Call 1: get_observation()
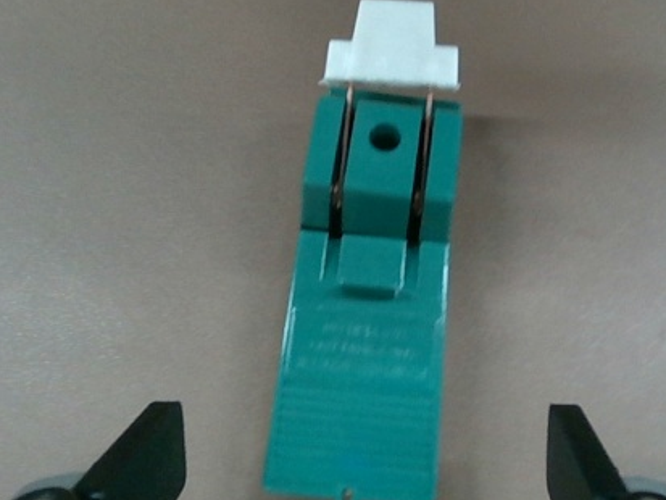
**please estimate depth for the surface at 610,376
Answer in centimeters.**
18.8

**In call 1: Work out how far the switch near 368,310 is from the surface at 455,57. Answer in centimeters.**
7.5

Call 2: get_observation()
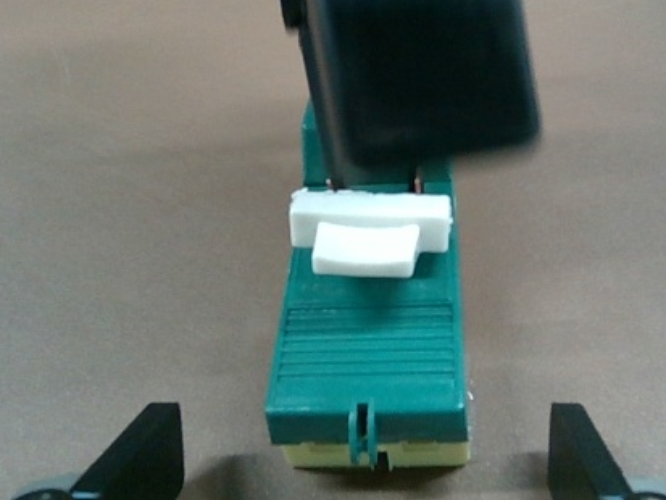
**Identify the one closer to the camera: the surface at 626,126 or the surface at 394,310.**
surface at 394,310

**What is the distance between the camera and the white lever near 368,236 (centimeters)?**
14.4

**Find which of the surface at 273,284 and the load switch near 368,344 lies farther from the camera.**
surface at 273,284

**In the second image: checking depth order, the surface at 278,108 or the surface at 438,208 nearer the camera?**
surface at 438,208

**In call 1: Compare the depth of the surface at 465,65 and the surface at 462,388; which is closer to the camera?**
surface at 462,388

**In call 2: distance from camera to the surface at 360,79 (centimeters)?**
9.4

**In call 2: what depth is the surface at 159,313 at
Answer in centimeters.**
19.7

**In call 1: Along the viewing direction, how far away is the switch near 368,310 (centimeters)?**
16.8

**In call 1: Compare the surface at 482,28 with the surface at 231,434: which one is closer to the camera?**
surface at 231,434

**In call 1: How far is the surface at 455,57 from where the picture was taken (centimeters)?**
17.1

